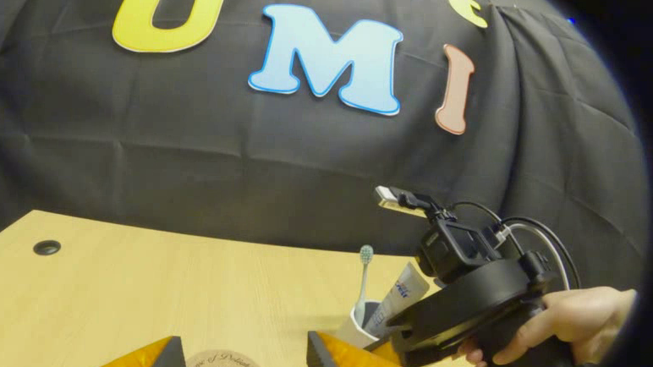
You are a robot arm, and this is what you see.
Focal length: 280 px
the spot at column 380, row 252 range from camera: 85.8 cm.
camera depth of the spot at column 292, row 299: 43.1 cm.
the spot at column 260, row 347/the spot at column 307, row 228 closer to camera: The spot at column 260, row 347.
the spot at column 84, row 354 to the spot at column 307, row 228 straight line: 65.0 cm.
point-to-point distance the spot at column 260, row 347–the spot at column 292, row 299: 13.9 cm.
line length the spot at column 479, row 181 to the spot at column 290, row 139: 71.4 cm.
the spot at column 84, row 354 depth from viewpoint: 15.2 cm.
